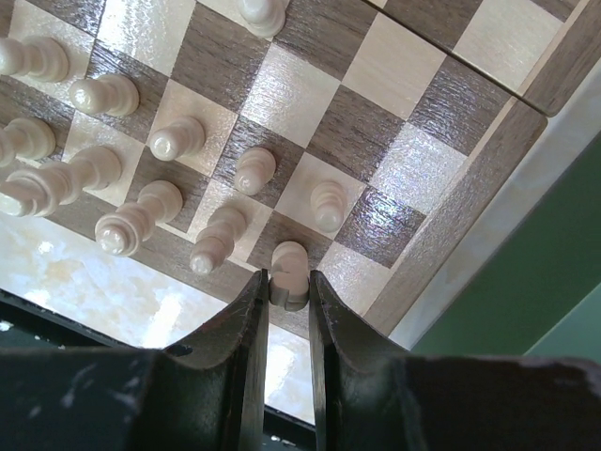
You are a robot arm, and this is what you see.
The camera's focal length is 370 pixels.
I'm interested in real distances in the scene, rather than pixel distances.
How far is it from the spot at (450, 249) over to the spot at (510, 153)? Tell me briefly.
~4.8 cm

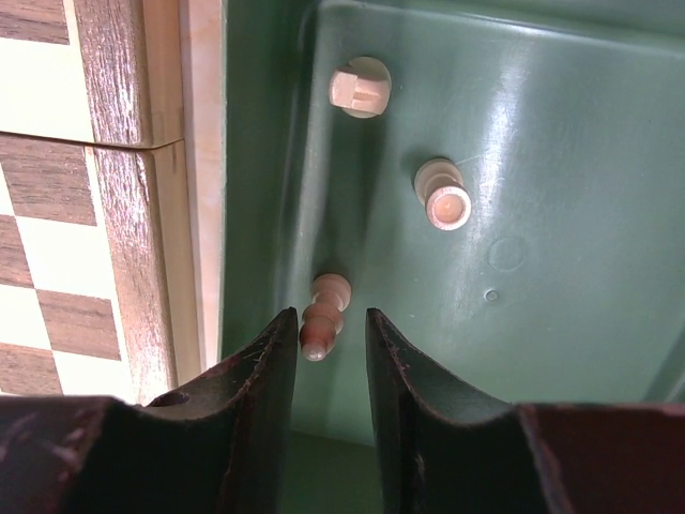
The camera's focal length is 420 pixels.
How far is it from the spot at (171, 15) over to the spot at (165, 71)? Tell me briefly.
~1.7 cm

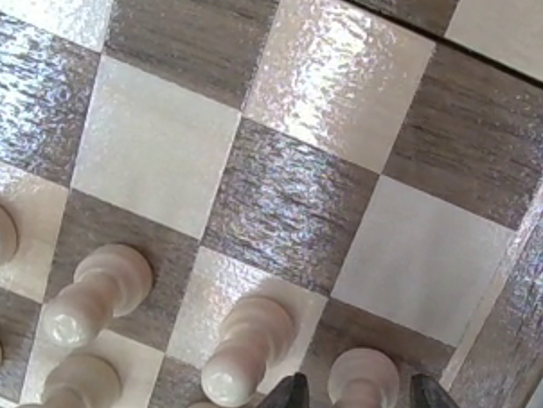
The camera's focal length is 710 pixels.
How far is it from the spot at (71, 356) over to the spot at (169, 108)? Tell me briefly.
~6.6 cm

